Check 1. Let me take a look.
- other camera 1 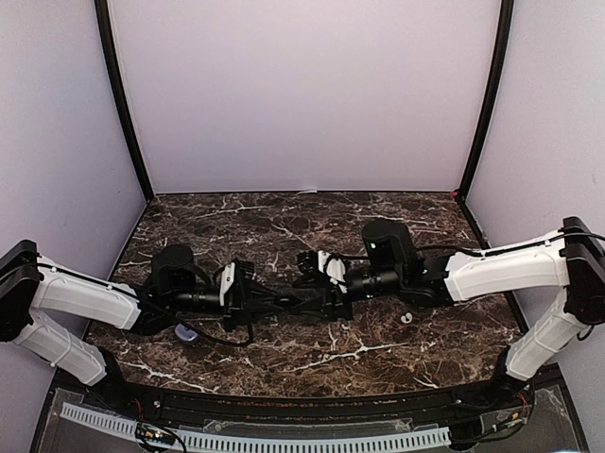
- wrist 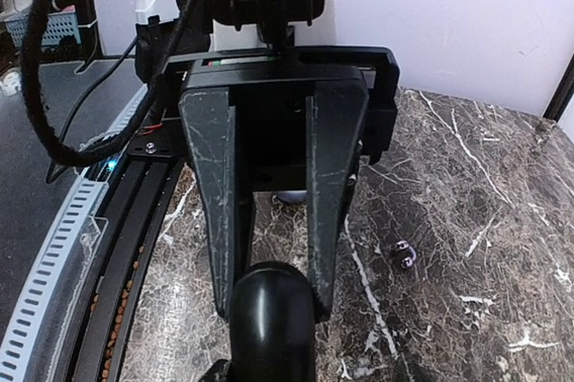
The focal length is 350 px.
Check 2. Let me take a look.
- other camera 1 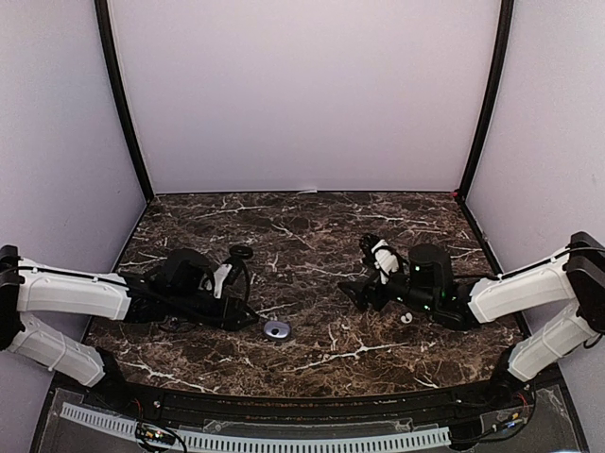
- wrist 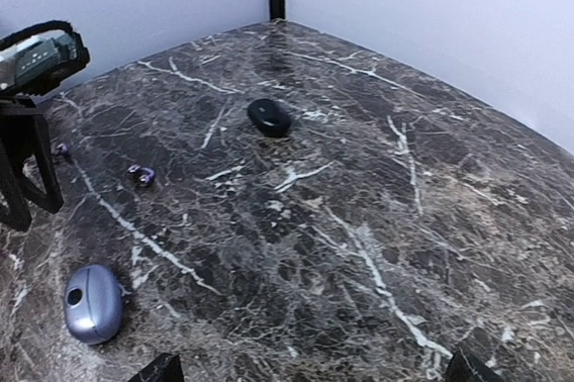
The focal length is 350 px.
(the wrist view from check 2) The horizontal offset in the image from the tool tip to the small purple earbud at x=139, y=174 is 18.2 centimetres to the left.
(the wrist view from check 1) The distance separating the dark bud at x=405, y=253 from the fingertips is 25.5 centimetres.
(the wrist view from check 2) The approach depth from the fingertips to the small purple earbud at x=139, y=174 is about 24.6 centimetres.
